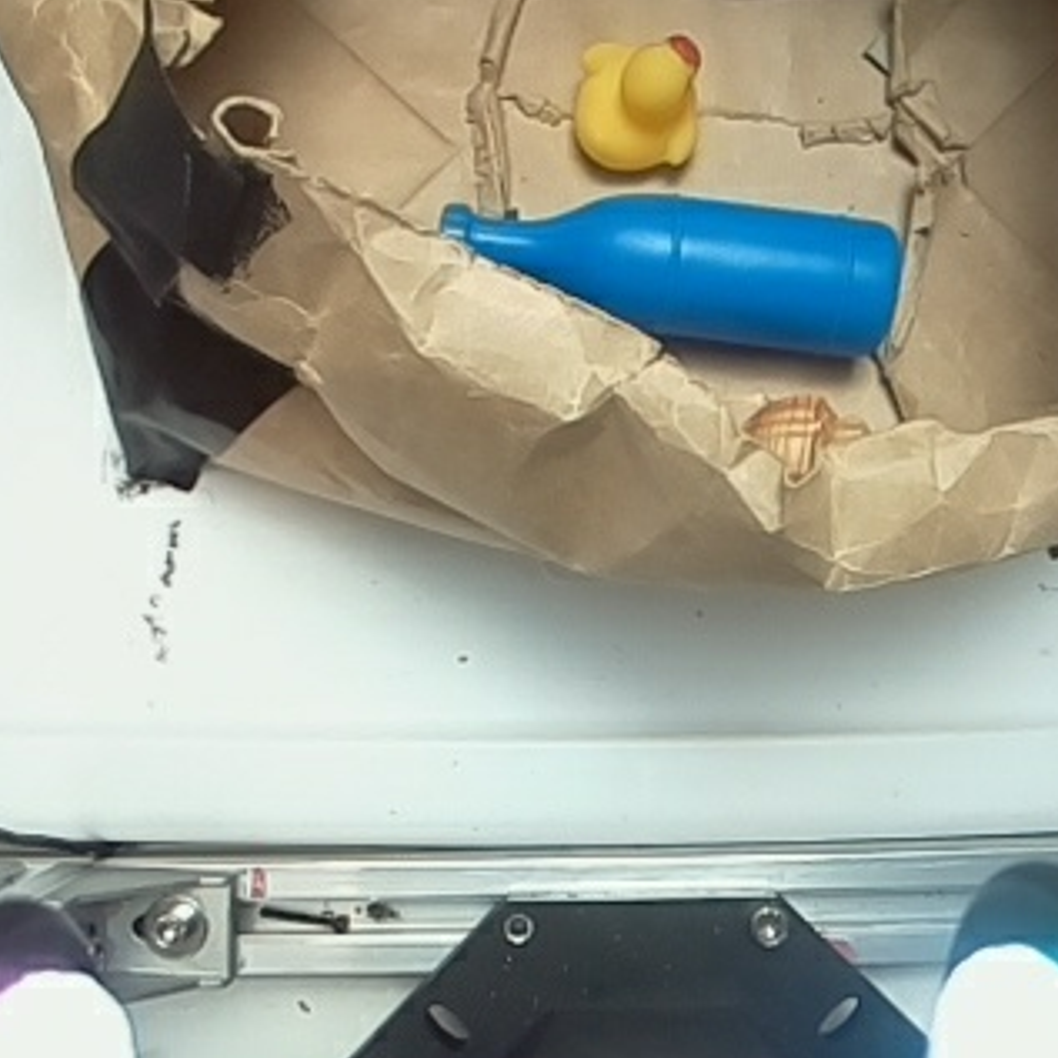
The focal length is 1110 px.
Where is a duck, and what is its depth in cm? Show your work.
Location: (639, 91)
Endpoints: (637, 48), (637, 171)
Span in the image = 171 - 48 = 123 px
Real span ≈ 2.9 cm
Depth = focal length * real span / span in the image = 1110 * 2.9 / 123 = 26.2 cm
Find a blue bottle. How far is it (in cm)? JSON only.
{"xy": [692, 268], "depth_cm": 25.9}
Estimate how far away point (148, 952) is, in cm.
27.3
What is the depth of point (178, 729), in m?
0.278
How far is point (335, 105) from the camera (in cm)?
28.9
